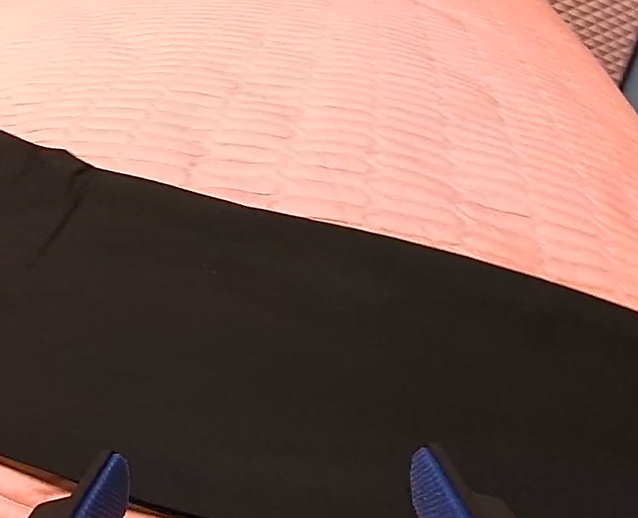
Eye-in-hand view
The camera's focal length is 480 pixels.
Which of the pink bedspread seen at <308, 78> and the black pants seen at <193, 318> is at the greater distance from the camera?

The pink bedspread

which is deeper the point at <335, 250> or the point at <437, 183>

The point at <437, 183>

How far from the camera would you say the point at <622, 465> is?

0.206 m

i need the depth for the point at <604, 332>

0.265 m

How far away from the viewer does the point at <48, 416> sit?

0.193 m

From the camera, how far is the point at <289, 367>?

0.232 m

So is the point at <192, 17> further from the camera than 1 m, would you say? Yes or no?

No

